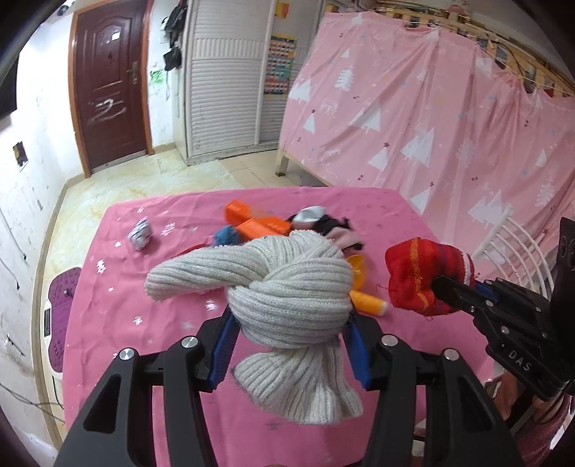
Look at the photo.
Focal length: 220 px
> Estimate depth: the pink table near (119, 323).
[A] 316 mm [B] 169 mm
B
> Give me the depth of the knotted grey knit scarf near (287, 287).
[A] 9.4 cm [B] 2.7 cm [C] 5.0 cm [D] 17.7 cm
A
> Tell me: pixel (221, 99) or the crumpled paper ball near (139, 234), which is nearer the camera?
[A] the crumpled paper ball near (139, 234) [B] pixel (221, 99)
A
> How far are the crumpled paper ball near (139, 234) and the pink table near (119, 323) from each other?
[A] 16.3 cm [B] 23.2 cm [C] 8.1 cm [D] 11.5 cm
D
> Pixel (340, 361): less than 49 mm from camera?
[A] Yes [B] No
B
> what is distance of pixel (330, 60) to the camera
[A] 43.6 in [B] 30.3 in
A
